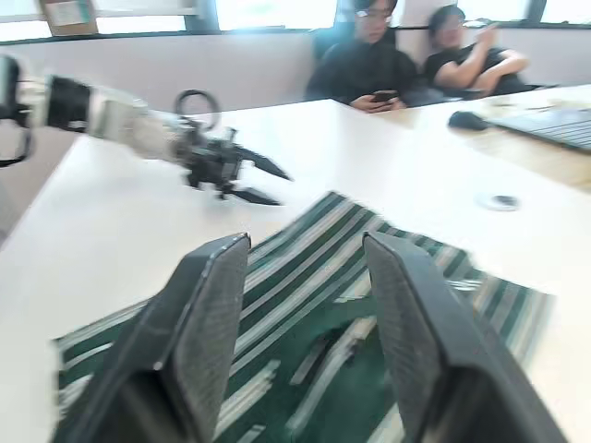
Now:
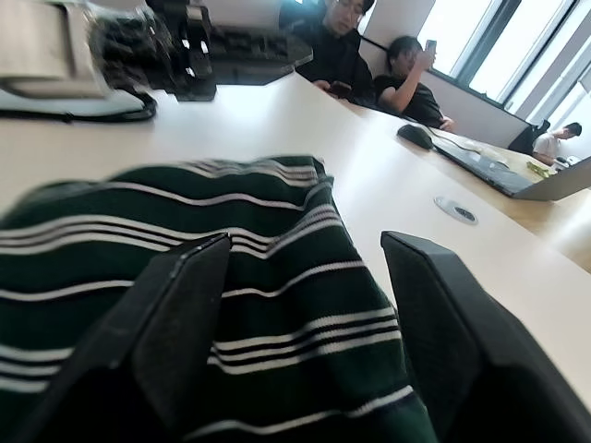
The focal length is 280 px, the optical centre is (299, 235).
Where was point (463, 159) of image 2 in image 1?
[529, 126]
